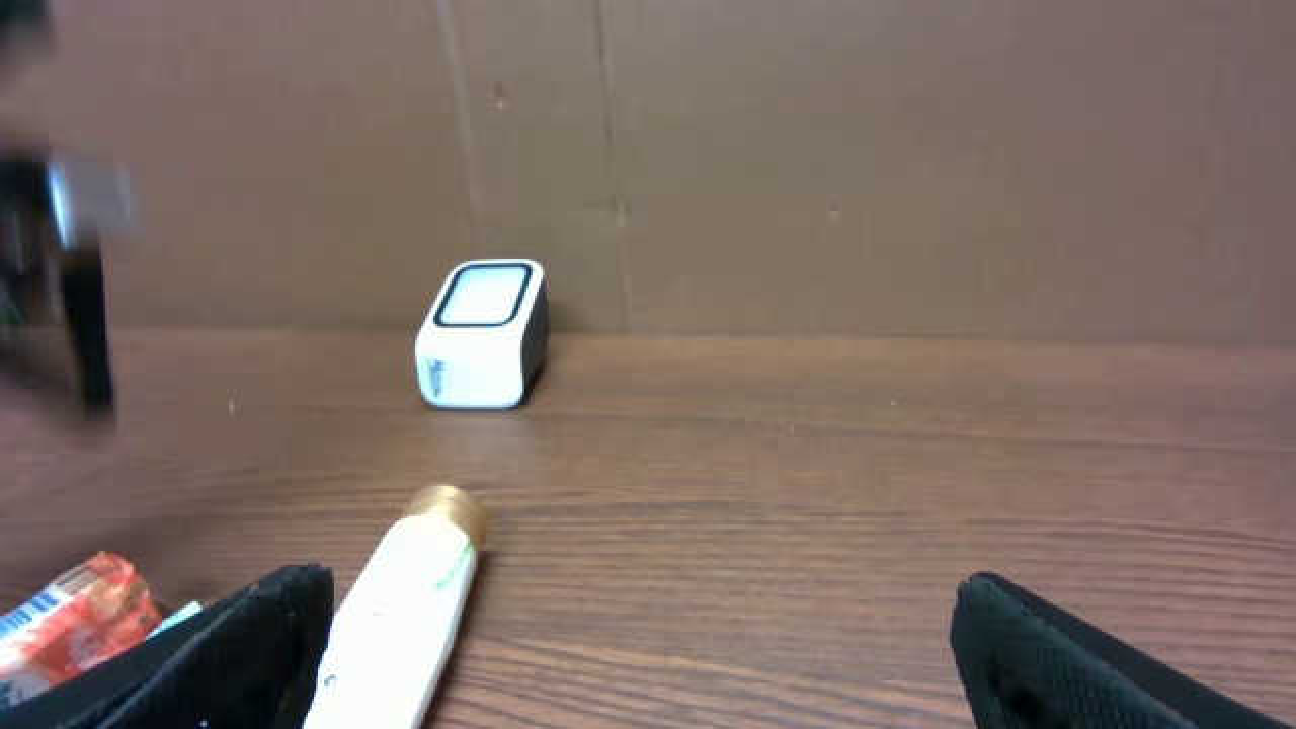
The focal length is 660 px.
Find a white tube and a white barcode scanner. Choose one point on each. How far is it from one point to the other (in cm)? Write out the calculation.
White tube: pixel (397, 616), depth ≈ 29.5 cm
White barcode scanner: pixel (482, 335), depth ≈ 52.3 cm
Gap across the image ≈ 13.7 cm
Depth gap = 52.3 - 29.5 = 22.8 cm
Straight-line distance = √(gap across the image² + depth gap²) = √(13.7² + 22.8²) = 26.6 cm
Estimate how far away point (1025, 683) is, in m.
0.077
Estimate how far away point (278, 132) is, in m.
0.664
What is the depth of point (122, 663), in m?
0.064
